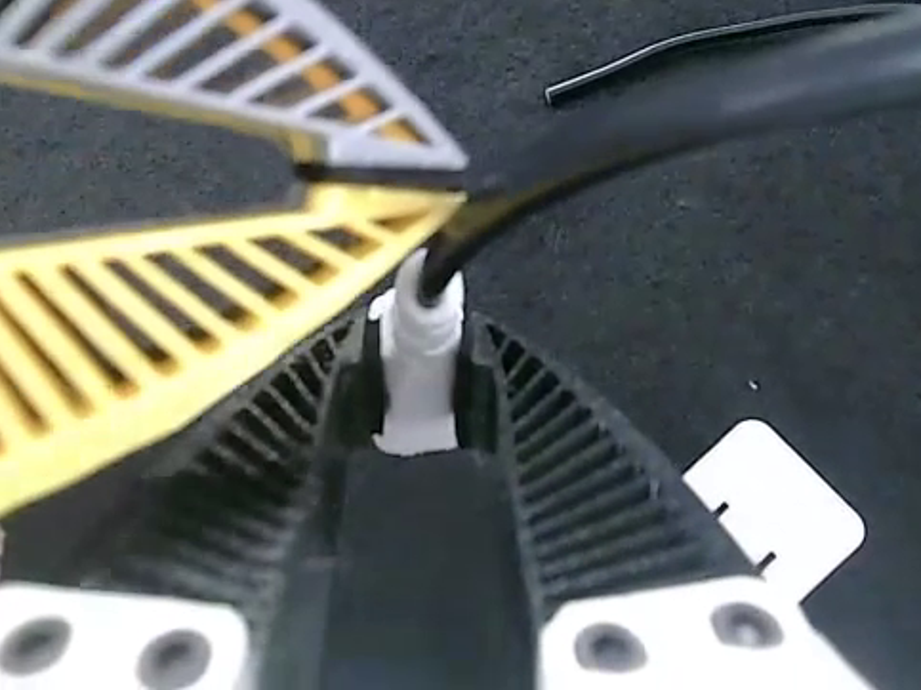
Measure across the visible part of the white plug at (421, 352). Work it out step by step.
Real size ≈ 1.1 cm
Edges: (382, 352), (456, 352)
Apparent size = 456 - 382 = 74 px
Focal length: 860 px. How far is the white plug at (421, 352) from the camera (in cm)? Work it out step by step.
Distance from the camera = focal length · real size / apparent size = 860 · 1.1 / 74 = 12.8 cm
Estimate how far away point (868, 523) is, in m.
0.183
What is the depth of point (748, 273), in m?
0.207
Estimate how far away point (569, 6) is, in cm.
24.2
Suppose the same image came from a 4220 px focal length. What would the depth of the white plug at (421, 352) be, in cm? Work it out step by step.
Distance from the camera = focal length · real size / apparent size = 4220 · 1.1 / 74 = 62.7 cm
